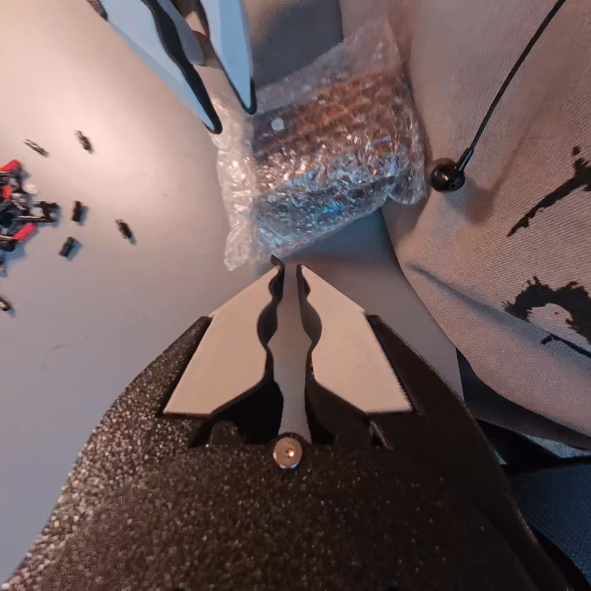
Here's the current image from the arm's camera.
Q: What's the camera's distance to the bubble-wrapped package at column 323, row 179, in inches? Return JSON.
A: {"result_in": 5.3}
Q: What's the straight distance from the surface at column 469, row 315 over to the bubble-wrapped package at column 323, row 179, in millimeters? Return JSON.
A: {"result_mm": 112}
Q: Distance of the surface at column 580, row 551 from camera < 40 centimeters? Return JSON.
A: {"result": true}
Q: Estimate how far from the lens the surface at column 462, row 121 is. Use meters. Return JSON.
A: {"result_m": 0.115}
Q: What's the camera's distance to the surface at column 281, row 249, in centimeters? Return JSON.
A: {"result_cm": 16.6}
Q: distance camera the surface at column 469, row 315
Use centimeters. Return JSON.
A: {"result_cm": 14.0}
